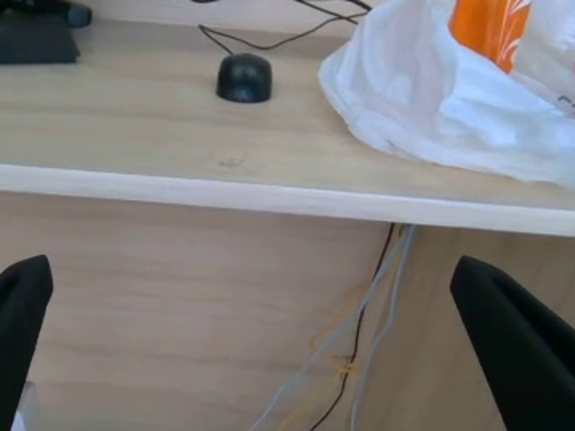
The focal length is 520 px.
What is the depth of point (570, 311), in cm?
47.7
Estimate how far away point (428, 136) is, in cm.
35.5
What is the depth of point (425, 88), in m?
0.34
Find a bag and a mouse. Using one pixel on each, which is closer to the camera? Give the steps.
Bag: pixel (526, 116), depth ≈ 29.8 cm
Mouse: pixel (244, 74), depth ≈ 46.1 cm
Compare the depths: 29.8 < 46.1
Closer: bag
